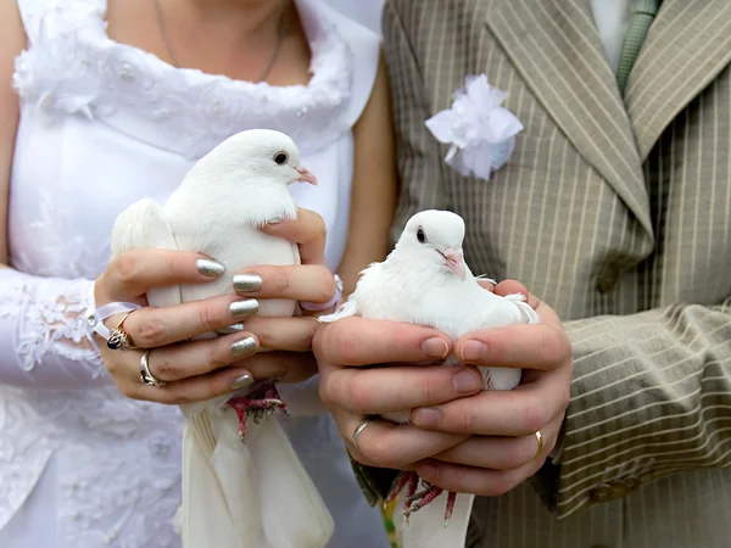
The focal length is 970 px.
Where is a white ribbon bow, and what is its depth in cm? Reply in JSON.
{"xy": [476, 128], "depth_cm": 63.4}
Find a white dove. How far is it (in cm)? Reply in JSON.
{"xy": [439, 307], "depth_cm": 48.4}
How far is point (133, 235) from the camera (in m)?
0.512
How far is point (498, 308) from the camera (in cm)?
48.6
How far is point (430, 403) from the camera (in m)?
0.475
